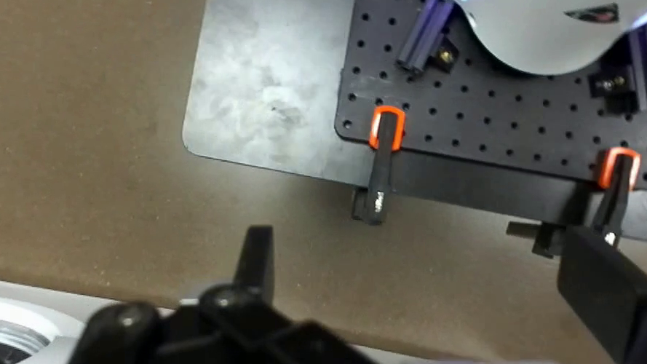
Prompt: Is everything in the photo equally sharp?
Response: No, the dark parts close to the camera at the bottom are blurry, while the board and clamps are clearer.

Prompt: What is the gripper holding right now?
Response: Nothing that can be seen.

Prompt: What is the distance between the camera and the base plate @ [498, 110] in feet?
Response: The depth is 1.7 feet.

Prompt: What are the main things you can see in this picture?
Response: There is a black board with rows of holes, two black and orange clamps, a grey metal sheet, a rounded white object, purple bars and some dark gripper parts on a brown surface.

